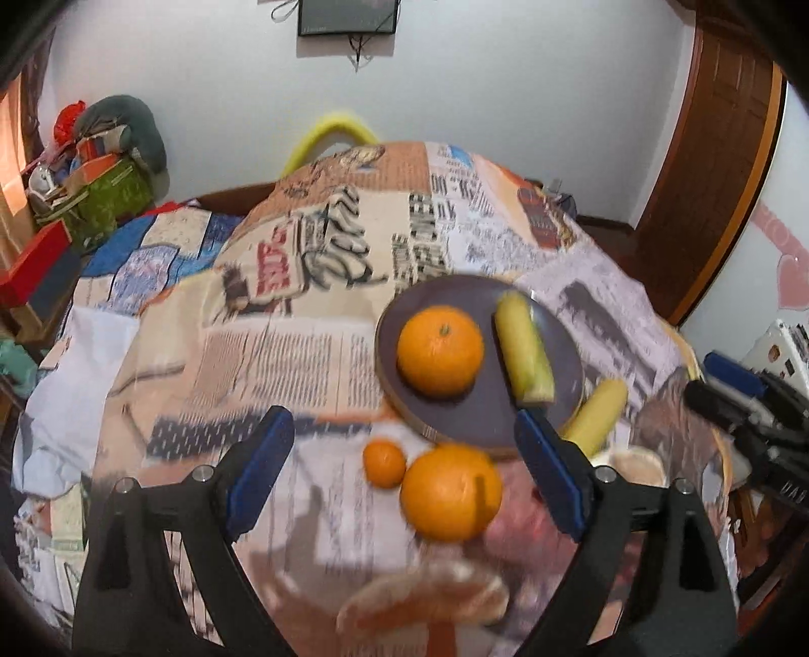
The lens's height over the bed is 20.8 centimetres.
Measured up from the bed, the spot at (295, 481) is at 0.0 centimetres.
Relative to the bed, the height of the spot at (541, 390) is 2.8 centimetres.
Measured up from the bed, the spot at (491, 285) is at 1.8 centimetres.
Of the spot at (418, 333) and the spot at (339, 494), the spot at (339, 494) is lower.
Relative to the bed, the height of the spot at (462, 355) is 4.3 centimetres.
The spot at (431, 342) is 4.6 centimetres above the bed.
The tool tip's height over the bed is 9.0 centimetres.
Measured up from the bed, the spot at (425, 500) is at 3.2 centimetres.
